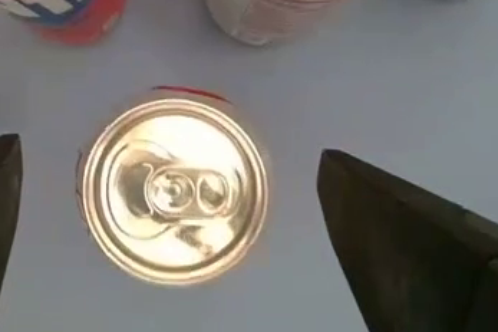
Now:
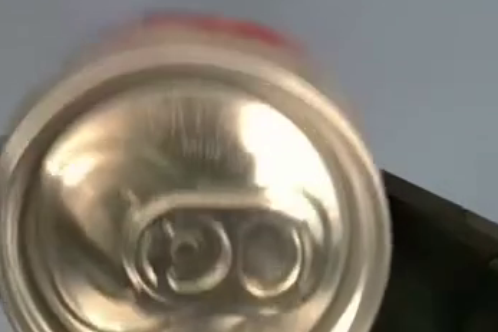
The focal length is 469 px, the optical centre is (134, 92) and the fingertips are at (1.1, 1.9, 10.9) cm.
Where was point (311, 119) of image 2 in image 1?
[232, 133]
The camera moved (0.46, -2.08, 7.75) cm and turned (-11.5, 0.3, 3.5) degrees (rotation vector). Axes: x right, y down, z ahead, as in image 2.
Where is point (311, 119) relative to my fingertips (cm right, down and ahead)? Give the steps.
In image 1: (232, 133)
Lens distortion: small
With the camera's turn undone = (232, 133) rotated by (11.5, -0.3, -3.5) degrees = (229, 33)
Parallax in y = 33 − 119 = -86 px
Pixels from centre = 33 − 92 = -59 px
Depth = (focal length × move down − pixels from centre × move ahead) / parallax = (469 × (-2.08) − (-59) × 7.75) / (-86) = (-975.52 − (-457.25)) / (-86) = -518.27 / (-86) = 6.0 cm
Right of the camera = (x − centre x) × depth / focal length = (311 − 134) × 6.0 / 469 = 2.3 cm
Down from the camera = (y − centre y) × depth / focal length = (119 − 92) × 6.0 / 469 = 0.3 cm
From the fingertips = (right, down, depth) − fingertips = (2.3, 0.3, 6.0) − (1.1, 1.9, 10.9) = (1.2, -1.6, -4.9) cm
Would the fingertips close on that exact spot? no
